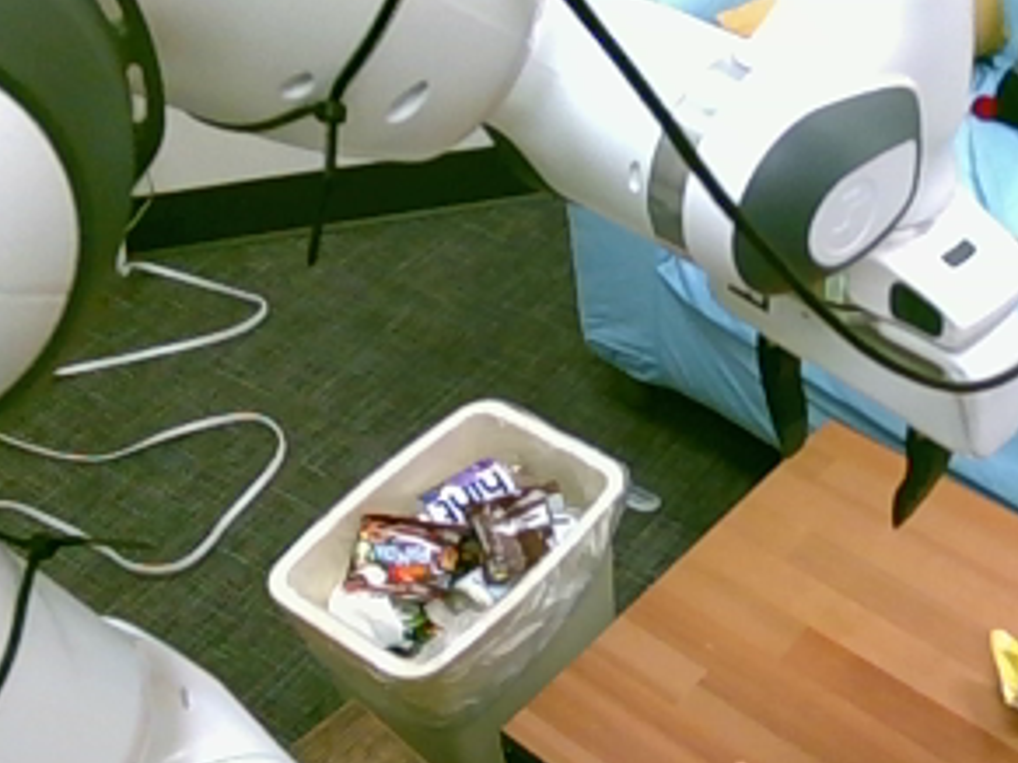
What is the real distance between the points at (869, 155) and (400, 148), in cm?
22.4
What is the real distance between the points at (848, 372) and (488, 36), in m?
0.408
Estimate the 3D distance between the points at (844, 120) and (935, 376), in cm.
18.3
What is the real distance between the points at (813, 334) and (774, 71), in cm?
21.7
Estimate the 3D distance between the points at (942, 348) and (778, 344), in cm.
14.7
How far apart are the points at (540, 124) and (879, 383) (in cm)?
23.8
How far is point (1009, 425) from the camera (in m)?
0.702
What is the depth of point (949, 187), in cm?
65.3
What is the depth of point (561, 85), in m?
0.580
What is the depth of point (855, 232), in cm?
57.6
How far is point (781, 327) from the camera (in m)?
0.765
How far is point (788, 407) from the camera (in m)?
0.818
